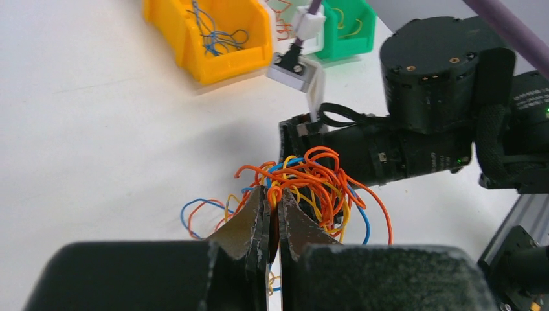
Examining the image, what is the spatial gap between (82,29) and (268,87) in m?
0.25

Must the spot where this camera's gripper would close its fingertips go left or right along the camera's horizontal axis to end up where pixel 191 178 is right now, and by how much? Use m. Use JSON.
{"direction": "left", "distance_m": 0.093}

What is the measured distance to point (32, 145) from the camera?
26.2 cm

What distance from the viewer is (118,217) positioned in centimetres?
26.1

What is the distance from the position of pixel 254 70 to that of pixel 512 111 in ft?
1.05

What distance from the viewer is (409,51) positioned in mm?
178

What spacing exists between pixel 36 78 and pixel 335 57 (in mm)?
405

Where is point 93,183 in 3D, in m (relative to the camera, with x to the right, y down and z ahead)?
(-0.177, 0.023, 0.267)

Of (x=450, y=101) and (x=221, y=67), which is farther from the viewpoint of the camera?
(x=221, y=67)

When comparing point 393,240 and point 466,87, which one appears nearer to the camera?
point 466,87

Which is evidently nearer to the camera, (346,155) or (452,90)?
(452,90)

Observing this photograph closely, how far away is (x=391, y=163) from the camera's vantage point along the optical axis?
219mm

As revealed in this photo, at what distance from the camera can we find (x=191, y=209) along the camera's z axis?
291 mm

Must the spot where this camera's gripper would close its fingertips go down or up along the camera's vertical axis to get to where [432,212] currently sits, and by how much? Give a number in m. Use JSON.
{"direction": "down", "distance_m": 0.063}

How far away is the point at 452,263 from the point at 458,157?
208 mm

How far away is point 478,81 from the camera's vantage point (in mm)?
174

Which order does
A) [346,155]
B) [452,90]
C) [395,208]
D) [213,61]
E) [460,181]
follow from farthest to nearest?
[460,181]
[395,208]
[213,61]
[346,155]
[452,90]

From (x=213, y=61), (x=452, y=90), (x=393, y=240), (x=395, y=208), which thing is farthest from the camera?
(x=395, y=208)

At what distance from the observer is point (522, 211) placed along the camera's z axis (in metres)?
0.52

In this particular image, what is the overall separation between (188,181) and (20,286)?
15.4 centimetres

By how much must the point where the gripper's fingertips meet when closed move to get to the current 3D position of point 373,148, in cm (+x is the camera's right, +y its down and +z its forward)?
(7.6, -2.7, 7.0)

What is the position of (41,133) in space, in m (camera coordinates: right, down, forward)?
(-0.230, -0.024, 0.270)

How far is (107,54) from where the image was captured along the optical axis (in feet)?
1.11

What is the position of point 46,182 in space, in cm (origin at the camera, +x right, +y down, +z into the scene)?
(-21.1, 2.2, 25.2)

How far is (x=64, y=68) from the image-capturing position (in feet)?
1.02

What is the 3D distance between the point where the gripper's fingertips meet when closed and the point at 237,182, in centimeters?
18.2
